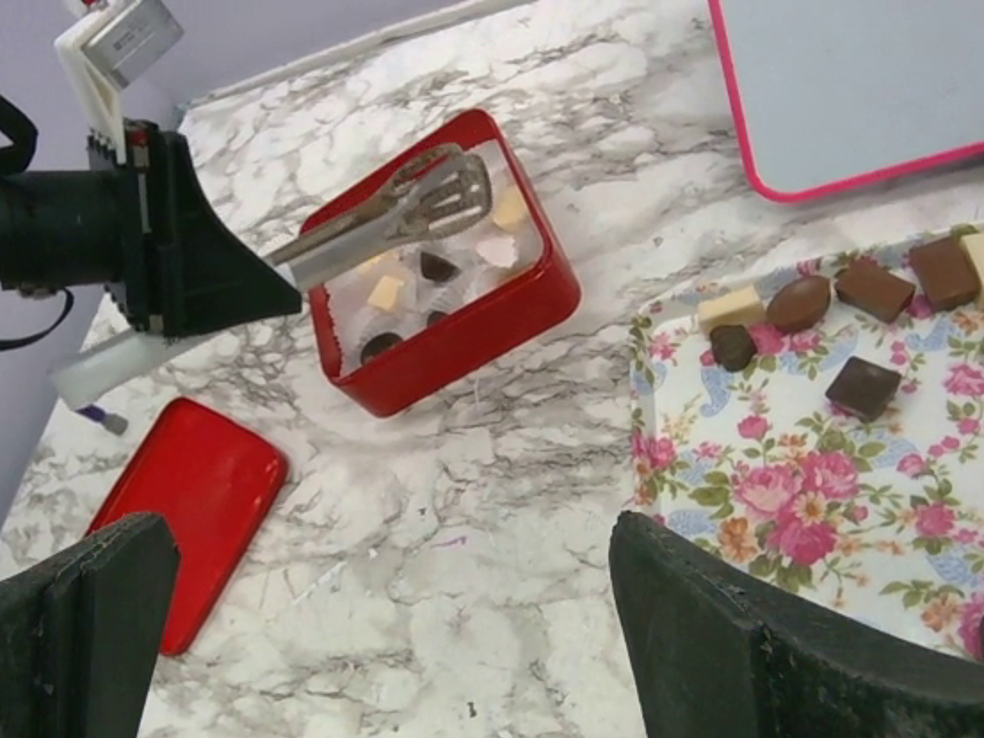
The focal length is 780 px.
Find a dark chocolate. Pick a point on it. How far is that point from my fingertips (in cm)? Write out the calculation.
Where the fingertips would meet: at (388, 530), depth ≈ 14.9 cm
Dark chocolate: at (874, 292), depth ≈ 41.5 cm
Ahead = object depth − fingertip depth = 41.5 − 14.9 = 26.6 cm
Right of the fingertips ≈ 25.4 cm
Down from the fingertips ≈ -9.4 cm
Distance = √(ahead² + right² + down²) = √(26.6² + 25.4² + (-9.4)²) = 38.0 cm
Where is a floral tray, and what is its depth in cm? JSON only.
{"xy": [879, 514], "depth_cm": 38.1}
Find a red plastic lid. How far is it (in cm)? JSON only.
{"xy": [203, 475], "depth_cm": 66.2}
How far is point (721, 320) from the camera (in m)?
0.45
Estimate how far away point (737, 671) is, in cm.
9.0
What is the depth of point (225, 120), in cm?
91.8
